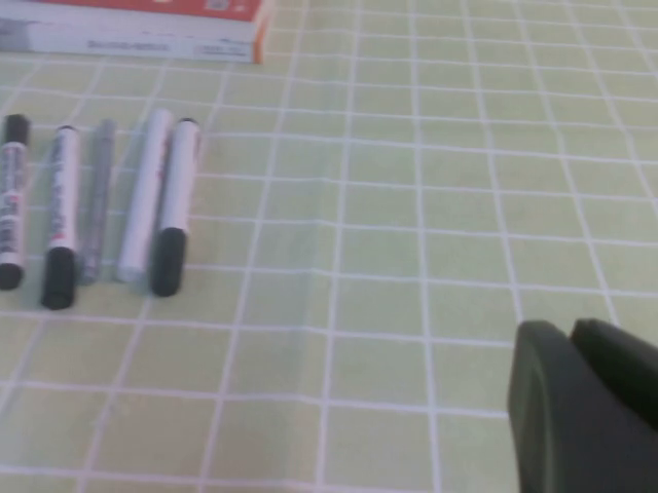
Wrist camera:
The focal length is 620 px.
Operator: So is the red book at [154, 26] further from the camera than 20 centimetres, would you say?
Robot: yep
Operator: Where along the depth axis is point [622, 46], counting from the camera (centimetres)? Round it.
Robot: around 51 centimetres
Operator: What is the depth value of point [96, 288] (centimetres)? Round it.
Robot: around 32 centimetres
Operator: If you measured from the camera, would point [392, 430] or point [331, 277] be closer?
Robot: point [392, 430]
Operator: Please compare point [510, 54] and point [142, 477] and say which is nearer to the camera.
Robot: point [142, 477]
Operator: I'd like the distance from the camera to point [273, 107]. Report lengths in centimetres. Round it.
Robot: around 44 centimetres
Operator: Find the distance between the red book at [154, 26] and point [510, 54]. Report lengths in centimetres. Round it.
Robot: around 28 centimetres
